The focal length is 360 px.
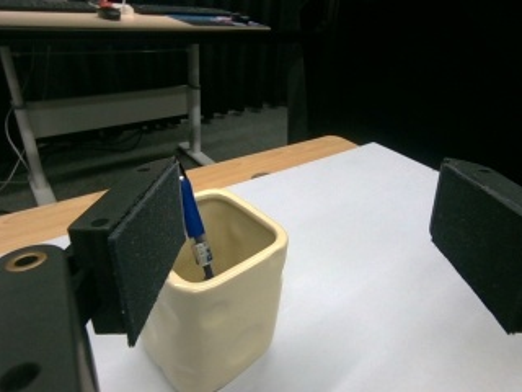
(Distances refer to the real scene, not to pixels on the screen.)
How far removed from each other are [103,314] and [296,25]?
9.815 ft

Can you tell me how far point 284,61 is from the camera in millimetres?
2739

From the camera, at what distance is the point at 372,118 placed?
130.5cm

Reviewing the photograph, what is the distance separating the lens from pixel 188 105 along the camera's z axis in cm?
188.7

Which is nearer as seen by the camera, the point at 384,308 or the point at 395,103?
the point at 384,308

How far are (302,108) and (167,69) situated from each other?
95.7cm

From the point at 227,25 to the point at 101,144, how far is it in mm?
1130

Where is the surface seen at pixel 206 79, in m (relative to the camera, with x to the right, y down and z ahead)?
(-0.354, -0.765, 2.353)

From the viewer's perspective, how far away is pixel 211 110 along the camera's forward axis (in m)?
2.484

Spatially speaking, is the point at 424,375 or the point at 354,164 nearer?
the point at 424,375

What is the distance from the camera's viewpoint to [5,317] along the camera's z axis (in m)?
0.051

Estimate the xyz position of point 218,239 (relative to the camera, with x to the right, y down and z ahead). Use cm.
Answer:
(-3.2, 3.3, 27.4)

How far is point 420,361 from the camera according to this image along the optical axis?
27.2 cm

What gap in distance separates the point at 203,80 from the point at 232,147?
53.7 cm

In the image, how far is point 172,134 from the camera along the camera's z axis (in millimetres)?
2267

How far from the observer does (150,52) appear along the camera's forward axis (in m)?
2.004

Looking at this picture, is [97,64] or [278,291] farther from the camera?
[97,64]

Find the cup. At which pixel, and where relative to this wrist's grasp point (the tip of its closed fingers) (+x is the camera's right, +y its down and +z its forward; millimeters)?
(219,318), offset (-34, 72, 90)
